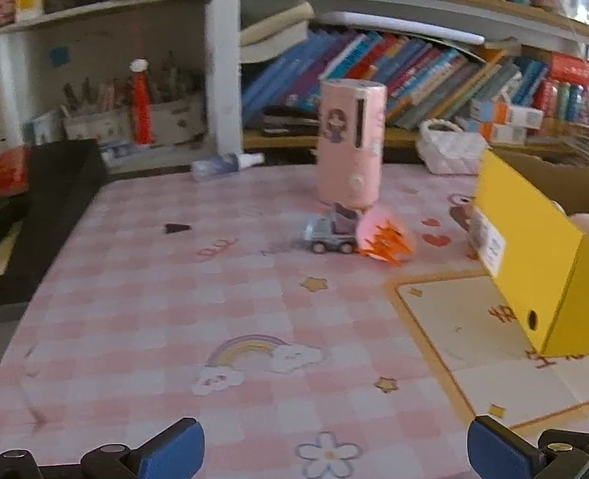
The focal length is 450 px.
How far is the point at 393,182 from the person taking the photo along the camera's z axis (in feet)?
2.251

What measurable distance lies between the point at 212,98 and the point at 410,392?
57.1 cm

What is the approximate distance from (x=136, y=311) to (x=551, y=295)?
1.181 ft

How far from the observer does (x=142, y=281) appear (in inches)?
17.21

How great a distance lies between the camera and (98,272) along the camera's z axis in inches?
17.93

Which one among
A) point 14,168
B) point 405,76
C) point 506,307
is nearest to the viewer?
point 506,307

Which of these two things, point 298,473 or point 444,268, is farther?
point 444,268

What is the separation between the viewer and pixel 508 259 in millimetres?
404

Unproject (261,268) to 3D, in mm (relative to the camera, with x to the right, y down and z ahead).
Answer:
(-34, 29, 456)

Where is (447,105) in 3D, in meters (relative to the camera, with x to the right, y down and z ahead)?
(0.293, -0.275, 0.830)

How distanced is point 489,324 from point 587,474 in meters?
0.327

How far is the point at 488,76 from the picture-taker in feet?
2.656

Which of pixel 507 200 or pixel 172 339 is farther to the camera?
pixel 507 200

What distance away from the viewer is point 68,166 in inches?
24.80

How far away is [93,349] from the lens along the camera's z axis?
1.132 ft

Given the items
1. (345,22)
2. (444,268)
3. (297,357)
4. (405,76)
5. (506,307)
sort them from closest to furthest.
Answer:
(297,357) → (506,307) → (444,268) → (345,22) → (405,76)

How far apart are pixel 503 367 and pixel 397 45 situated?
648 mm

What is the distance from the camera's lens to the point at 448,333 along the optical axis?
36.2cm

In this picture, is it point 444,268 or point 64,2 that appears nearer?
point 444,268

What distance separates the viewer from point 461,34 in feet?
2.484

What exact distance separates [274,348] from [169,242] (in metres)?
0.225

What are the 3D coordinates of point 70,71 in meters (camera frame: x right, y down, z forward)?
(-0.502, -0.393, 0.873)

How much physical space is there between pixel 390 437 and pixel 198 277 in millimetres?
253
